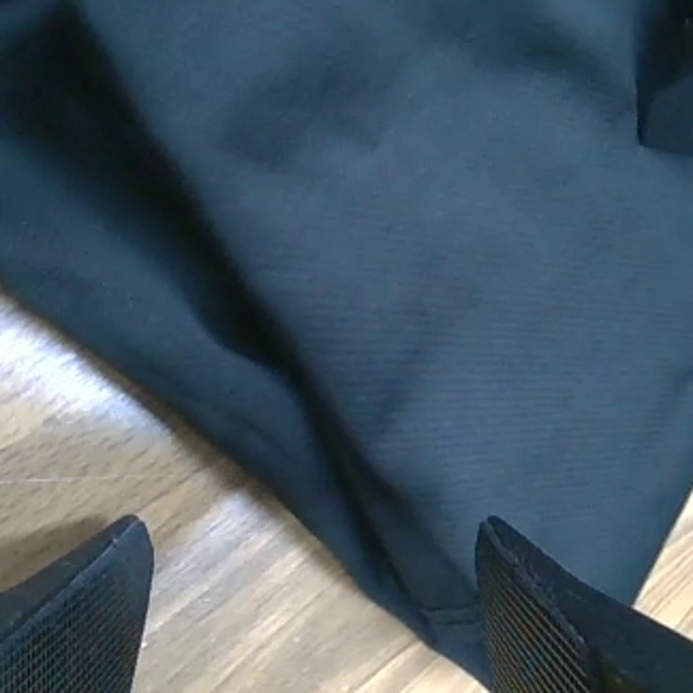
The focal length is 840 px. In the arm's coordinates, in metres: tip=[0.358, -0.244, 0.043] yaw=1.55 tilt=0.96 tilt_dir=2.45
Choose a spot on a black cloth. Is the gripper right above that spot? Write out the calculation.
Black cloth: pixel (311, 163)
Spot straight below the gripper: (229, 507)
Error right in the image ~ 0.000 m
Error up in the image ~ 0.063 m
Image right, in the arm's axes = (cos(yaw), sin(yaw)) = (cos(1.55), sin(1.55)) = (0.021, 1.000)
Image up, in the arm's axes = (-sin(yaw), cos(yaw)) = (-1.000, 0.021)
Move = error right * image right + error up * image up = 0.000 * (0.021, 1.000) + 0.063 * (-1.000, 0.021) = (-0.063, 0.001) m
Goal = tip + move = (0.358, -0.244) + (-0.063, 0.001) = (0.295, -0.243) m
Length of the move = sqrt((-0.063)**2 + 0.001**2) = 0.063 m
Lined up (within 0.02 m)? 0.063 >= 0.02, so no
